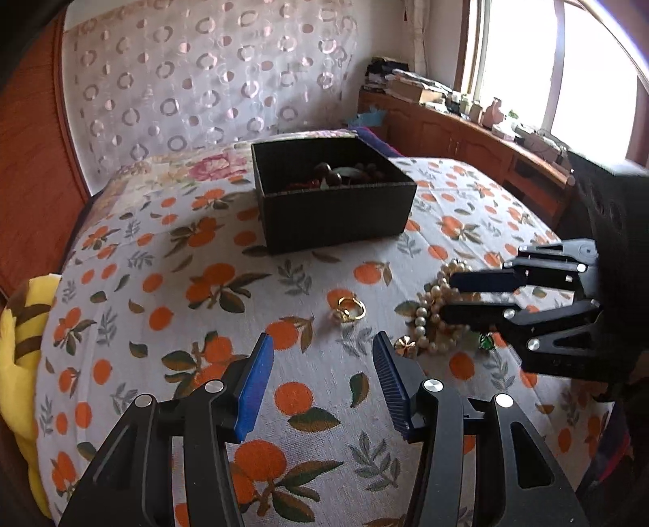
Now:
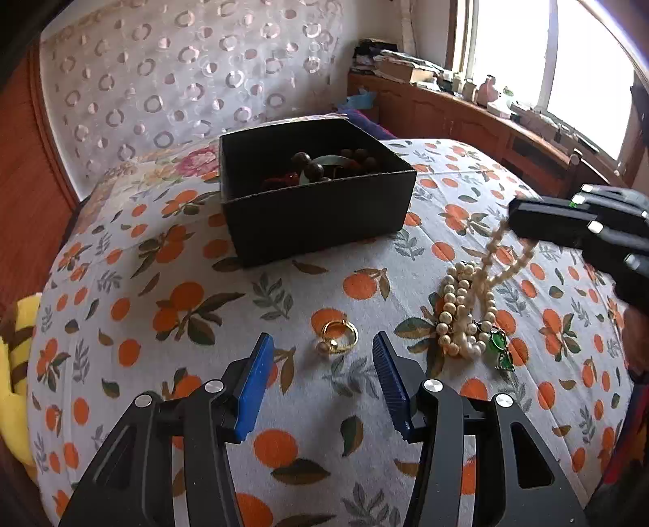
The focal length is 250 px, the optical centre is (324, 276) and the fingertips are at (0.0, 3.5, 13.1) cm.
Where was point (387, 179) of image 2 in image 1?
[393, 189]
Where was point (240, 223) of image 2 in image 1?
[273, 216]
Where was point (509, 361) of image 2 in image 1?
[490, 342]
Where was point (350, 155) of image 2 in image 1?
[363, 169]
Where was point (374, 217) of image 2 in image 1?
[381, 220]
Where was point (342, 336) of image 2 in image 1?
[352, 309]
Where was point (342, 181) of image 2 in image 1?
[357, 188]
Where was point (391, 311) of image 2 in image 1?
[392, 294]
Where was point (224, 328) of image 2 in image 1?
[252, 300]
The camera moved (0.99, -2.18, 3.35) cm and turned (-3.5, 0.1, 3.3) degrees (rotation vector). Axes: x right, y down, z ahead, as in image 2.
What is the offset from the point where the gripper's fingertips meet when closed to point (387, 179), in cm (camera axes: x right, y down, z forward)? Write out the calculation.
Same point in image 1: (393, 189)
Lens distortion: too large to triangulate
Depth ~ 14.7 cm
Right of the camera ~ 4.0 cm
Down from the camera ~ -6.1 cm
Offset = (right, down, depth) - fingertips = (4.0, -6.1, 14.7) - (0.0, 3.5, 13.1) = (4.0, -9.6, 1.6) cm
Between the fingers? no
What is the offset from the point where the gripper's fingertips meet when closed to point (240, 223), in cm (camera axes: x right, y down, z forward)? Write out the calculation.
Same point in image 1: (273, 216)
Lens distortion: too large to triangulate
Depth ~ 13.2 cm
Right of the camera ~ -4.7 cm
Down from the camera ~ -2.9 cm
Offset = (right, down, depth) - fingertips = (-4.7, -2.9, 13.2) - (0.0, 3.5, 13.1) = (-4.7, -6.4, 0.1) cm
Between the fingers? no
